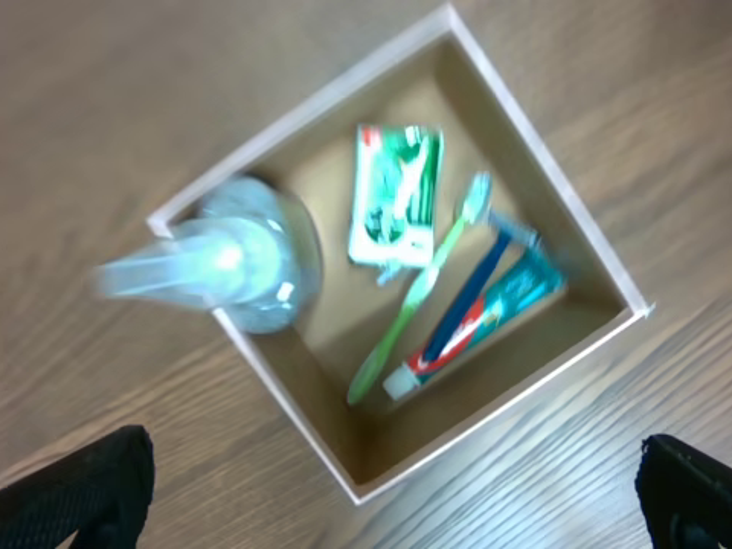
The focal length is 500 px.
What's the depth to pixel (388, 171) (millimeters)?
322
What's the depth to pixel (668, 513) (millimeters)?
82
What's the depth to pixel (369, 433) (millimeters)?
353
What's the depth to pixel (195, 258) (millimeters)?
195
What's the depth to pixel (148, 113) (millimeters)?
357
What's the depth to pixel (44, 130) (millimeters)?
362
